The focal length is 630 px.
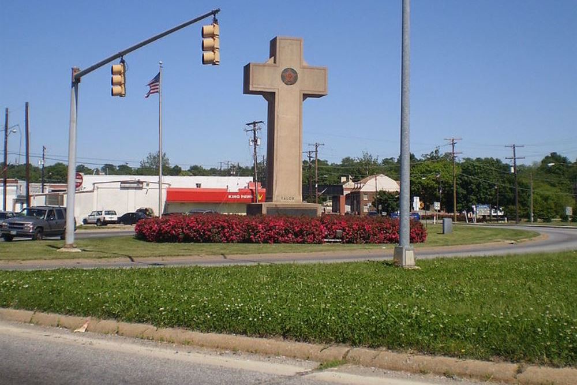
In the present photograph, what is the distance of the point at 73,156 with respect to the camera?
2247 centimetres

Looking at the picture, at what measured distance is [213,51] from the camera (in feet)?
55.5

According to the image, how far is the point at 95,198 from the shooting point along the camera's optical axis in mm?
74062

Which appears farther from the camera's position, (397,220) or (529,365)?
(397,220)

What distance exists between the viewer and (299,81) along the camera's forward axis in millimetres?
30578

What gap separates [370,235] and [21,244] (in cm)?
1518

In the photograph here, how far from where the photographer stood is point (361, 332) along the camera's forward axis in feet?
26.3

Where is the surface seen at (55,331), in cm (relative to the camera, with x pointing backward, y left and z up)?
(-987, 363, -216)

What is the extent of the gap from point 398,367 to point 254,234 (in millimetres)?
20918

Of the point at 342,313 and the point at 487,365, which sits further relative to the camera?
the point at 342,313

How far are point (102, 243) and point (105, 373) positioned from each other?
2088 cm

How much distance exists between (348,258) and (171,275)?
10.2m

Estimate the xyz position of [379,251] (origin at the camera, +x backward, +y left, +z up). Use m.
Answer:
(-25.06, -3.62, -2.35)

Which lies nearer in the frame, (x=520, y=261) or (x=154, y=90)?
(x=520, y=261)

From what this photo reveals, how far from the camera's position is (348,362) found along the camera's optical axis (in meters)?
7.71

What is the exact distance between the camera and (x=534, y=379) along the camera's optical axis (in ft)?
22.1

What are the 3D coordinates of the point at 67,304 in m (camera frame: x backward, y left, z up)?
(-10.45, 3.64, -1.85)

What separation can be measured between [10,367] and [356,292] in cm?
523

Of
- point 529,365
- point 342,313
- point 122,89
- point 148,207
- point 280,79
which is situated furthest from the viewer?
point 148,207

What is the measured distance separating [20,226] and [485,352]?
1163 inches

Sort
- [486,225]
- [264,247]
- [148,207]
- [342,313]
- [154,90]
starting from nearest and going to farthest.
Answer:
[342,313] → [264,247] → [154,90] → [486,225] → [148,207]

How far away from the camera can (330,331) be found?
8180mm

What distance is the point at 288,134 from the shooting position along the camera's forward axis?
30.3 m
